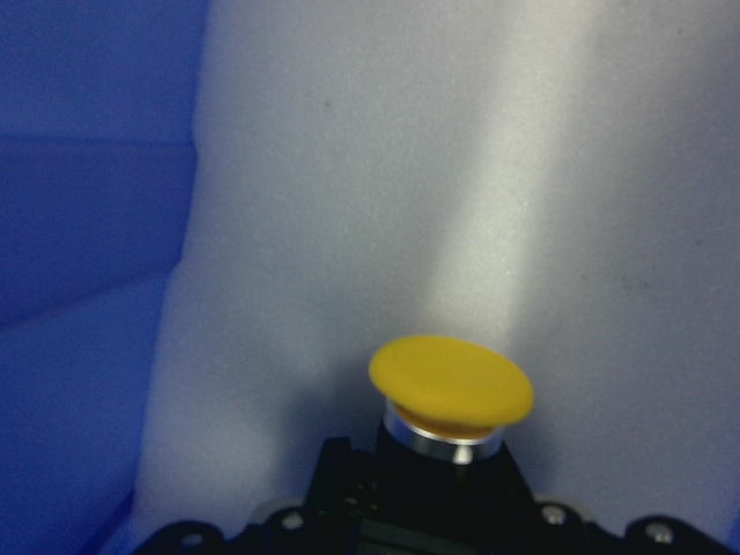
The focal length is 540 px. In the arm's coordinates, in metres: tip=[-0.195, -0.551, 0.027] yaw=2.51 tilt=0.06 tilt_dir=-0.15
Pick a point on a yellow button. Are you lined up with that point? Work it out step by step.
Yellow button: at (451, 386)
Where the gripper would land: (411, 471)
Offset right in the image ≈ 0.010 m
Offset up in the image ≈ 0.034 m
Image right, in the arm's axes = (cos(yaw), sin(yaw)) = (cos(2.51), sin(2.51)) = (-0.807, 0.590)
Image up, in the arm's axes = (-sin(yaw), cos(yaw)) = (-0.590, -0.807)
Move = offset right · image right + offset up · image up = 0.010 · (-0.807, 0.590) + 0.034 · (-0.590, -0.807) = (-0.028, -0.022) m
Goal = tip + move = (-0.195, -0.551) + (-0.028, -0.022) = (-0.223, -0.573) m
Length of the move = √((-0.028)² + (-0.022)²) = 0.036 m
Lined up (within 0.02 m)? 0.036 ≥ 0.02, so no
